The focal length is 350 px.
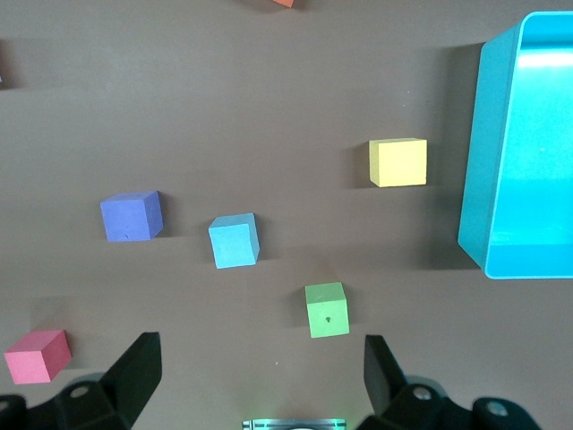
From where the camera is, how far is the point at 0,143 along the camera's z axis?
1.682 ft

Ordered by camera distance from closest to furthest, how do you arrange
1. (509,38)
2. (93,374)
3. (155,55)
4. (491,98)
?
1. (509,38)
2. (491,98)
3. (155,55)
4. (93,374)

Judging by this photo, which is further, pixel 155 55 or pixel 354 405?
pixel 354 405

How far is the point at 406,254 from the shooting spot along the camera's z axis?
0.561m

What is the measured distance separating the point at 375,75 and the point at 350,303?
359mm

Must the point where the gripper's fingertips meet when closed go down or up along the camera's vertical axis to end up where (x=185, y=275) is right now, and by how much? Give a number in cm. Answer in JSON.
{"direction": "down", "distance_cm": 3.8}

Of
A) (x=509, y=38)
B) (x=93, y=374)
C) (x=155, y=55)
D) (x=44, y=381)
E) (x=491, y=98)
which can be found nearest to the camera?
(x=509, y=38)

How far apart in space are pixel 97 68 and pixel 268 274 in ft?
1.295

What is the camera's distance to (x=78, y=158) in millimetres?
518

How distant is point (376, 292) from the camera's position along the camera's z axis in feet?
1.898

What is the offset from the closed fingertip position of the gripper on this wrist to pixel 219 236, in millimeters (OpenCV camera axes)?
(-86, -32, 322)

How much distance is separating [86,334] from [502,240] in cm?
71.8

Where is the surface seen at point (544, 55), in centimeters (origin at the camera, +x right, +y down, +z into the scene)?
(35.6, -22.4, 47.7)

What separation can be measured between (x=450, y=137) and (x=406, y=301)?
27.4cm

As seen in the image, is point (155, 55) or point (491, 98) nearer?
point (491, 98)

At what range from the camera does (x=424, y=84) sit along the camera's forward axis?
0.491m

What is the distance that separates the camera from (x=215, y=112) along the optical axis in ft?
1.642

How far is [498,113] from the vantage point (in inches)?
17.01

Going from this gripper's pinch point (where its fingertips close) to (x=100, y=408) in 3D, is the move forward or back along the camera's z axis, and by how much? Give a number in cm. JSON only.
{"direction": "back", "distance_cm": 6.6}

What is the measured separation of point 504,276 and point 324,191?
274 mm

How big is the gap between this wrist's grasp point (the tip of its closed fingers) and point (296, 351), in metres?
0.481

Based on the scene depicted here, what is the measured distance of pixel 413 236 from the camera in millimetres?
552

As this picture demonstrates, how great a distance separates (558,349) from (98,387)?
756 mm

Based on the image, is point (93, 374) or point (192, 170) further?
point (93, 374)

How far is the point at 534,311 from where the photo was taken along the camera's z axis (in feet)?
1.930

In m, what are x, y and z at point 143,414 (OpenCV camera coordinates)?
(-0.273, 0.373, 0.647)

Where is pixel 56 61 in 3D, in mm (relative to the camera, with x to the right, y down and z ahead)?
(-326, -218, 482)
